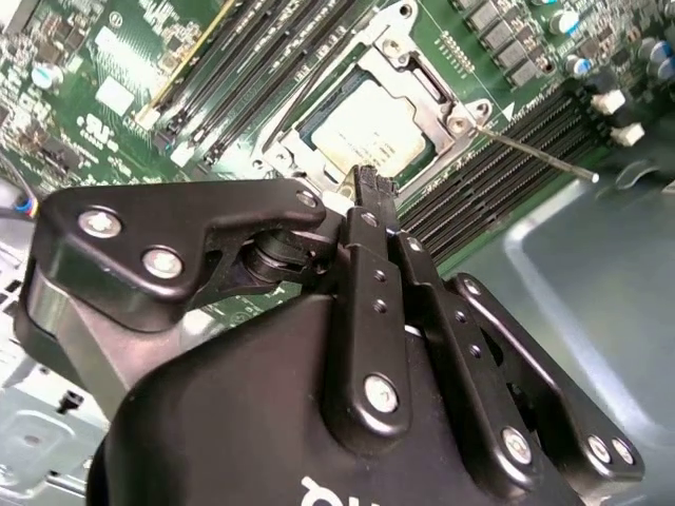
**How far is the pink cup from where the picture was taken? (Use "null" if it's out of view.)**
null

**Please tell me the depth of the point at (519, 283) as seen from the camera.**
201 mm

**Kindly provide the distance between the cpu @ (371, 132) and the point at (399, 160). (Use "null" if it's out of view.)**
19 mm

